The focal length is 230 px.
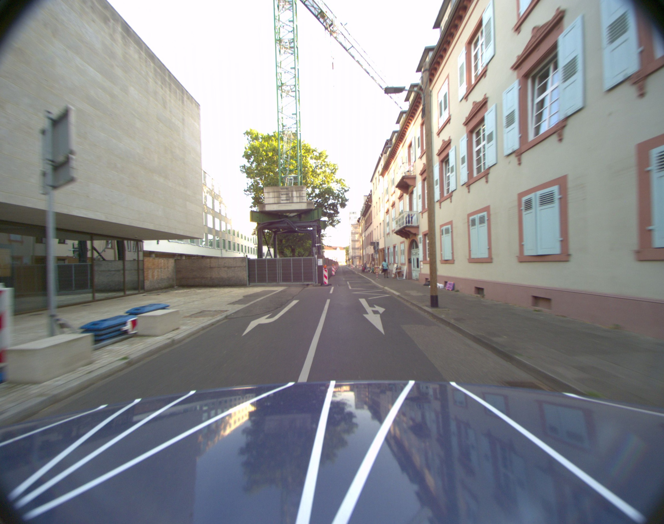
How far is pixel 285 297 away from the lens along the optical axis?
11.7 m

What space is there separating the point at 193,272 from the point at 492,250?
17238 millimetres

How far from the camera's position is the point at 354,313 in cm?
789

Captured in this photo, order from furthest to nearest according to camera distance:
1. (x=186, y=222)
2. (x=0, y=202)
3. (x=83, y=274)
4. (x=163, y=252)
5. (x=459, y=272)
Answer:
(x=163, y=252) > (x=83, y=274) > (x=186, y=222) > (x=459, y=272) > (x=0, y=202)

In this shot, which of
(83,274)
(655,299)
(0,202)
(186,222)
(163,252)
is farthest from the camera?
(163,252)

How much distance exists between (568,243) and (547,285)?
116 centimetres

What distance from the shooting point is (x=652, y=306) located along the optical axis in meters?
3.84

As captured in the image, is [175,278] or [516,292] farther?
[175,278]

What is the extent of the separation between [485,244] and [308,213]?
1620 centimetres

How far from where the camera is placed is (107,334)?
4598 millimetres

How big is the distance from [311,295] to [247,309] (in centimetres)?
405

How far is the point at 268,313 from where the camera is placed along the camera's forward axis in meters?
8.02

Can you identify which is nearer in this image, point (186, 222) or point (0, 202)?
point (0, 202)

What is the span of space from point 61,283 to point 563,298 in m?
24.7

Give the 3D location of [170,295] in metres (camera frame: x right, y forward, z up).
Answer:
(-8.89, 12.75, -1.71)

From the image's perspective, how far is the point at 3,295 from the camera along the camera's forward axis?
14.6 metres

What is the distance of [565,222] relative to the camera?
5269mm

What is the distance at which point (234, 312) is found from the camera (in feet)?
27.0

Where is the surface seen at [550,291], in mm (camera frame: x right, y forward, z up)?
(5341, 5729, -651)

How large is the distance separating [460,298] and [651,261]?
573 centimetres

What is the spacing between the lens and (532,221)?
6.02 m

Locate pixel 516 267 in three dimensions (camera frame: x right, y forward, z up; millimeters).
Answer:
(5355, 6830, -74)

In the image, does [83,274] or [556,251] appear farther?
[83,274]
